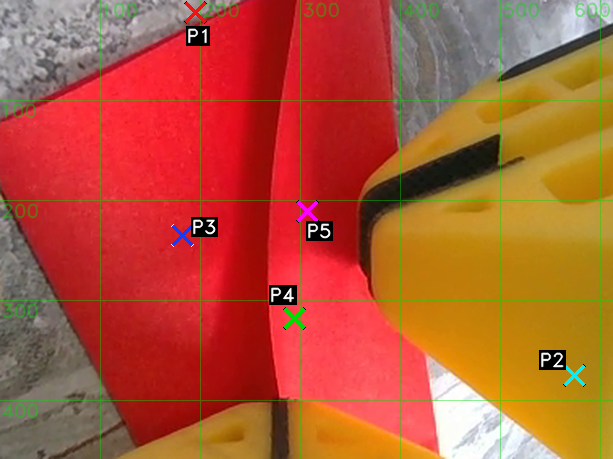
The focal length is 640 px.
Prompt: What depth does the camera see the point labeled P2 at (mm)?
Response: ~71 mm.

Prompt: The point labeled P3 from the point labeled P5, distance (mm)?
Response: ~22 mm.

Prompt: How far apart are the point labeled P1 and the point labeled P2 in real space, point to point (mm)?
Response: ~64 mm.

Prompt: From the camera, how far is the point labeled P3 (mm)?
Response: ~81 mm.

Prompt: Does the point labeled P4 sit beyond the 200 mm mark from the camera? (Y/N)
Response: N.

